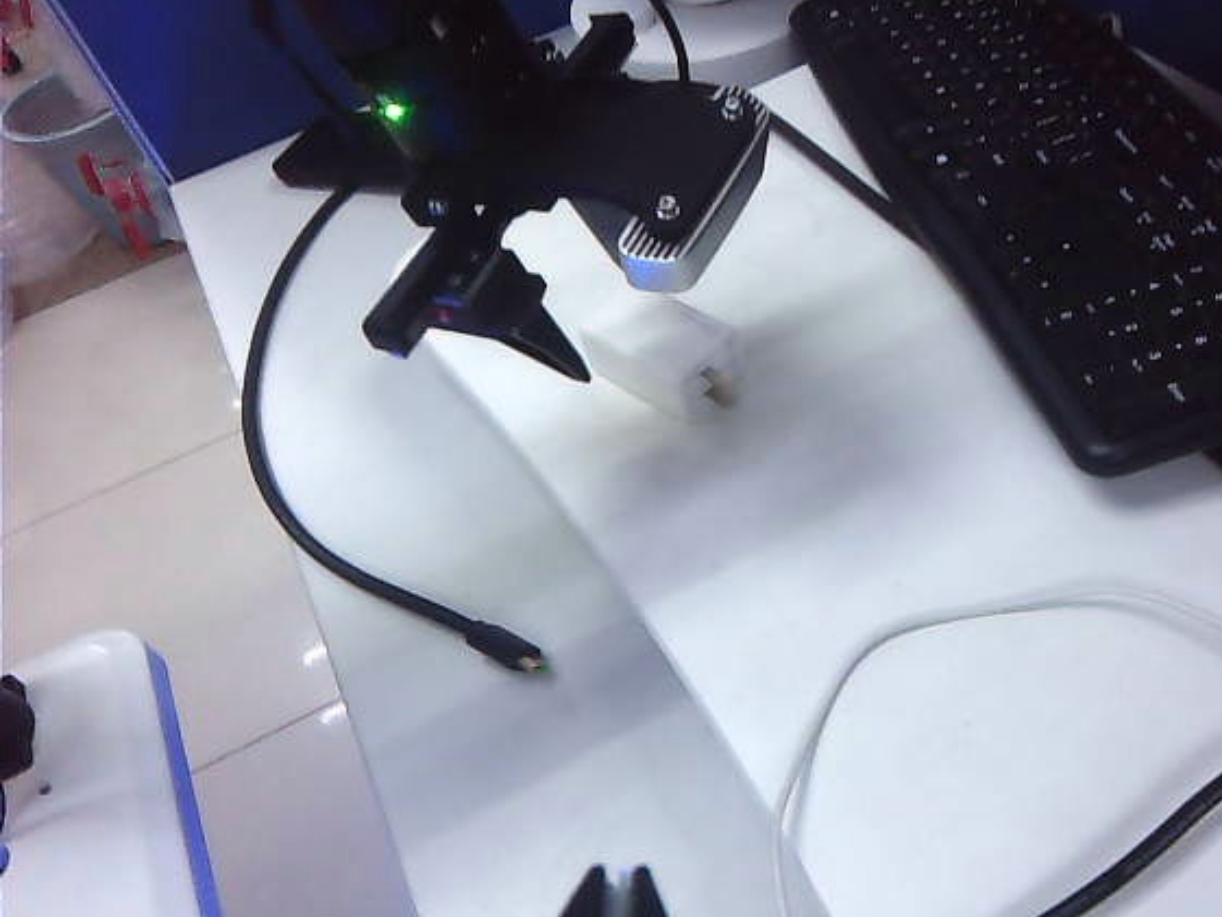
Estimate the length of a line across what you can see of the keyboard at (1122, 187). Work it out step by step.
Physical size: about 15.4 cm
Edge pixels: (966, 297), (1214, 124)
Apparent size = sqrt((1214 - 966)^2 + (297 - 124)^2) = 302 px
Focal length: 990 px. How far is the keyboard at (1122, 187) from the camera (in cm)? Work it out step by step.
Distance from the camera = focal length * physical size / apparent size = 990 * 15.4 / 302 = 50.5 cm
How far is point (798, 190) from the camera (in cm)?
57.9
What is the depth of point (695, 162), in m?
0.32
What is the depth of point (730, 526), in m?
0.44
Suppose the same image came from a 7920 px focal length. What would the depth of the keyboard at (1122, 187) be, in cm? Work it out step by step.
Distance from the camera = focal length * physical size / apparent size = 7920 * 15.4 / 302 = 403.9 cm
